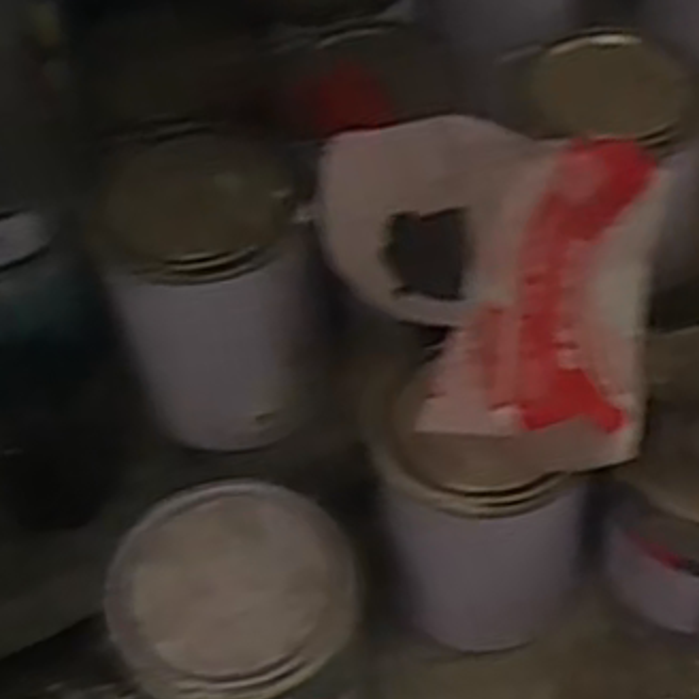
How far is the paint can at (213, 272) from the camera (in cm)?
63.5
